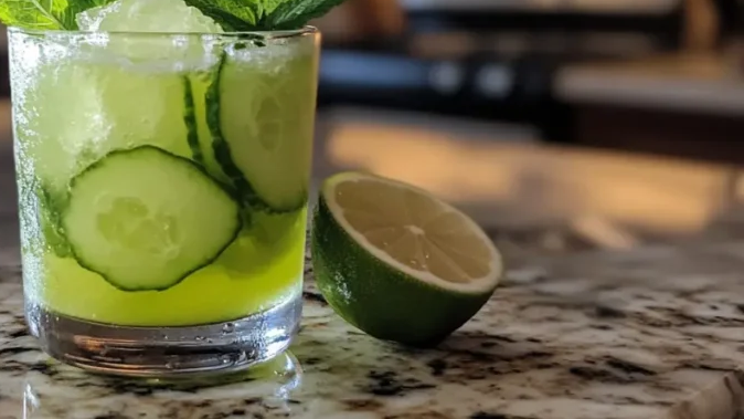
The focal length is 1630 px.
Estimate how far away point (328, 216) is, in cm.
46.7
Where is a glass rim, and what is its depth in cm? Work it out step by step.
Location: (160, 35)
Edge pixels: (6, 30), (318, 33)
Size in pixels = sqrt((318 - 6)^2 + (33 - 30)^2) = 312 px
Actual size ≈ 8.4 cm
Distance = focal length * actual size / size in pixels = 1630 * 8.4 / 312 = 43.9 cm
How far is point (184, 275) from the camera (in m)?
0.428
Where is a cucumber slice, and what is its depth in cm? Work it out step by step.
Location: (147, 220)
Edge pixels: (62, 218), (240, 220)
Size in pixels = sqrt((240 - 62)^2 + (220 - 218)^2) = 178 px
Actual size ≈ 4.7 cm
Distance = focal length * actual size / size in pixels = 1630 * 4.7 / 178 = 43.0 cm
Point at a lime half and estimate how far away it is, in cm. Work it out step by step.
Location: (399, 258)
Edge pixels: (317, 210), (479, 308)
Size in pixels = sqrt((479 - 317)^2 + (308 - 210)^2) = 189 px
Actual size ≈ 5.4 cm
Distance = focal length * actual size / size in pixels = 1630 * 5.4 / 189 = 46.6 cm
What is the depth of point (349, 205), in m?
0.475
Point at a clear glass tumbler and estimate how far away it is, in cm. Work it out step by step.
Location: (162, 195)
Edge pixels: (162, 375), (166, 35)
Size in pixels = sqrt((166 - 162)^2 + (375 - 35)^2) = 340 px
Actual size ≈ 9.0 cm
Distance = focal length * actual size / size in pixels = 1630 * 9.0 / 340 = 43.1 cm
